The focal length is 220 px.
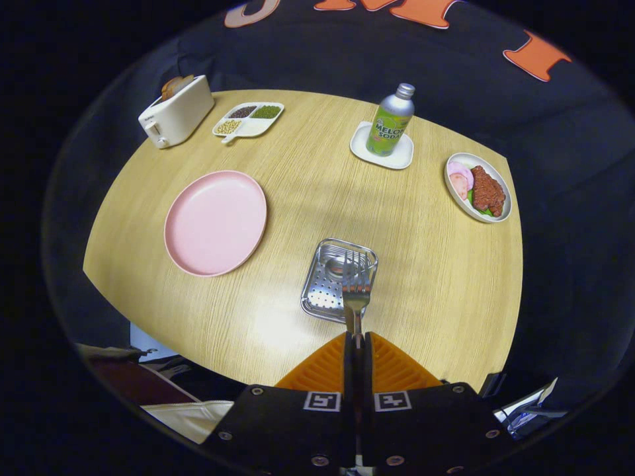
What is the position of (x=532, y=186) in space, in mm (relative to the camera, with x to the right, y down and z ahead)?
(737, -233, 457)

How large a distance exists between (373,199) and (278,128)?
291 millimetres

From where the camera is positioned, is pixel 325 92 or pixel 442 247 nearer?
pixel 442 247

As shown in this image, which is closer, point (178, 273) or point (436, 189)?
point (178, 273)

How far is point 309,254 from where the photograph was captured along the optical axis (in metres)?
0.33

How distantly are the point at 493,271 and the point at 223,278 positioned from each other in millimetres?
492

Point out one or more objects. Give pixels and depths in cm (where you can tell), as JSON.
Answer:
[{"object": "white toaster", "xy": [177, 112]}, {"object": "pink plate", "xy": [216, 222], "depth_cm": 34.8}, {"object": "small white coaster", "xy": [403, 157], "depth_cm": 39.5}, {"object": "divided snack tray", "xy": [249, 119], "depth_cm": 42.4}, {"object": "melon soda bottle", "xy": [391, 120], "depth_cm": 28.8}, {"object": "wire cutlery holder", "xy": [337, 281]}]

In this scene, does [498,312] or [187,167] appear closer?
[498,312]

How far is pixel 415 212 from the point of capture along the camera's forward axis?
0.36 m

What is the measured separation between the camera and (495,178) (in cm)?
36.0

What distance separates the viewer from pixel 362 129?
1.383 ft

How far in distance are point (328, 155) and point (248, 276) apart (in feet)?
0.96

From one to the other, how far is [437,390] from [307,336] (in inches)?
10.47

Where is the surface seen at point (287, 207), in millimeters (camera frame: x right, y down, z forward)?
(-52, -59, 362)

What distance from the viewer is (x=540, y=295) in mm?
294

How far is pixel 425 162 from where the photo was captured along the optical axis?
0.40 meters

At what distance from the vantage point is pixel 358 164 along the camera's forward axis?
39.4 cm

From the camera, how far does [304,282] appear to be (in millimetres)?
318
